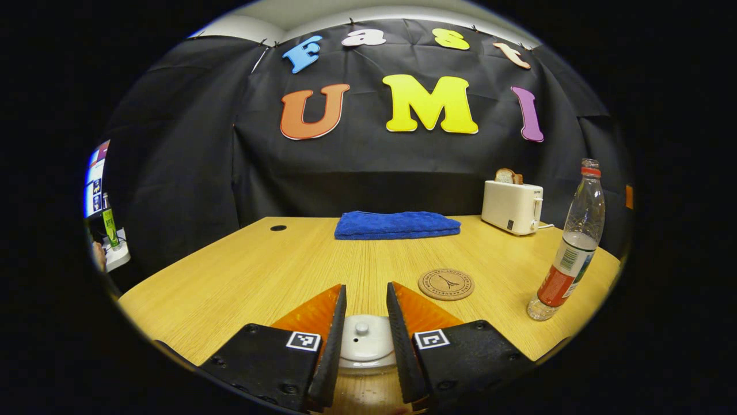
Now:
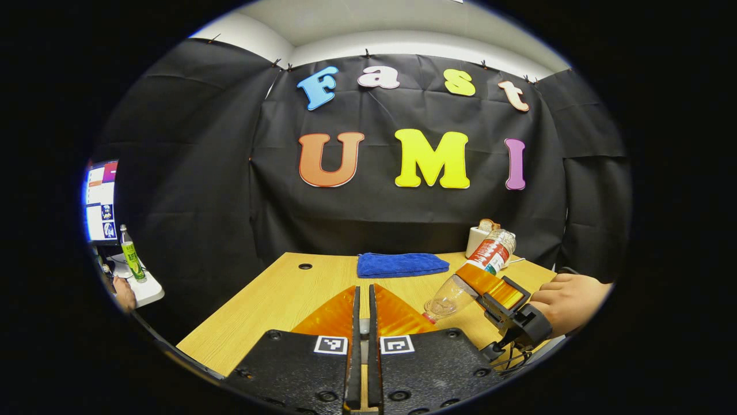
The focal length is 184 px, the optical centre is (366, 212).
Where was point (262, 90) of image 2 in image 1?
[248, 65]
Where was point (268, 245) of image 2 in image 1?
[251, 211]
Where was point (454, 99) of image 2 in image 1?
[447, 51]
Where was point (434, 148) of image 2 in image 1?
[430, 91]
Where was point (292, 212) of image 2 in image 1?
[273, 172]
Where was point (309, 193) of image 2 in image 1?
[290, 148]
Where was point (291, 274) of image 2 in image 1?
[258, 236]
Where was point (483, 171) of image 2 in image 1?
[493, 117]
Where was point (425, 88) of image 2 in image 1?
[414, 43]
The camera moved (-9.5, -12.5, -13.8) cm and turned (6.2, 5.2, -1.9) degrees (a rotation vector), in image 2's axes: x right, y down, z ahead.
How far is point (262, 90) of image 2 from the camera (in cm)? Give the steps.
Same point in image 1: (248, 65)
Lens distortion: too large to triangulate
Depth by eye ≈ 69.9 cm
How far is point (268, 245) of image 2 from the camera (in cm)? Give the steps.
Same point in image 1: (251, 211)
Lens distortion: too large to triangulate
Depth by eye ≈ 78.8 cm
